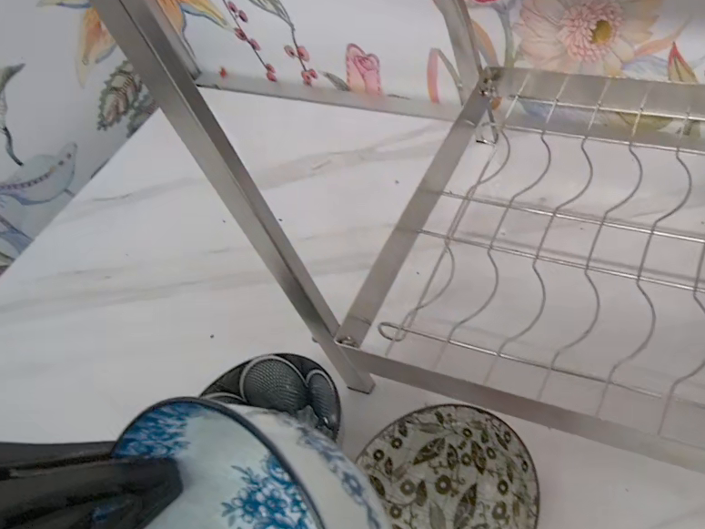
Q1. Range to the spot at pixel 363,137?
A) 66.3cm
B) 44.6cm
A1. A

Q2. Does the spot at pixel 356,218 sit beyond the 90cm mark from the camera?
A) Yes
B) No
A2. B

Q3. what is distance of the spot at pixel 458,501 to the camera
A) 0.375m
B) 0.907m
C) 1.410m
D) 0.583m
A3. A

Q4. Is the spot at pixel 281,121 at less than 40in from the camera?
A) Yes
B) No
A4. A

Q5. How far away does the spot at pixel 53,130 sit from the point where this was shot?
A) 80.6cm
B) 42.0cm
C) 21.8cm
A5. A

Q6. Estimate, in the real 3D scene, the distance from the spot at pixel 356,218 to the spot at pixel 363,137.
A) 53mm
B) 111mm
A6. B

